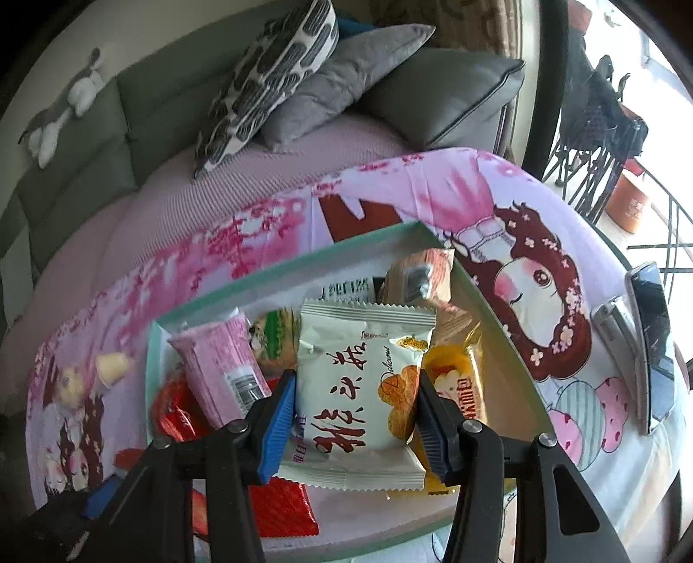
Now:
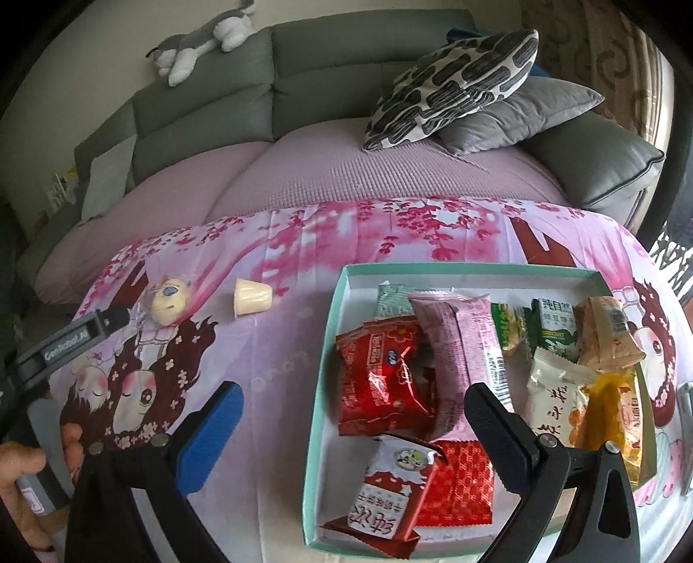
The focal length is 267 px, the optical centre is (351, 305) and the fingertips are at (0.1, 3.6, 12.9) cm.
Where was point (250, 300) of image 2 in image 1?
[112, 370]
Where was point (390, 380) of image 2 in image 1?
[177, 424]
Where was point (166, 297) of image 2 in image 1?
[65, 387]
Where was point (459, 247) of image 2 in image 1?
[257, 255]
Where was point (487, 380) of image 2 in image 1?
[231, 401]
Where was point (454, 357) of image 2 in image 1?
[199, 389]
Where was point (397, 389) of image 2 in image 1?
[184, 429]
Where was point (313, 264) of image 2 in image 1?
[148, 320]
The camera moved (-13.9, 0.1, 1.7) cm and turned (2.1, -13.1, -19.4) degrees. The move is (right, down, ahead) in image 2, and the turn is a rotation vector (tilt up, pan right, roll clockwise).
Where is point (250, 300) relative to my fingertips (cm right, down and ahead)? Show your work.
Match in image 1: (112, 370)
Lens distortion: too large to triangulate
Estimated depth ≈ 25.0 cm
Right of the camera ≈ -9.9 cm
Down from the camera ≈ -0.5 cm
Offset = (right, down, depth) − fingertips = (-9.9, -0.5, 25.0) − (0.1, 3.6, 12.9) = (-10.0, -4.1, 12.1) cm
Between the fingers? no
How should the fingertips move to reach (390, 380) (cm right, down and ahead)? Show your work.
Match in image 1: (177, 424)
Lens distortion: too large to triangulate
Estimated depth ≈ 16.0 cm
Right of the camera ≈ 2.5 cm
Down from the camera ≈ 4.6 cm
Offset = (right, down, depth) − fingertips = (2.5, 4.6, 16.0) − (0.1, 3.6, 12.9) = (2.4, 1.0, 3.1) cm
Between the fingers? no
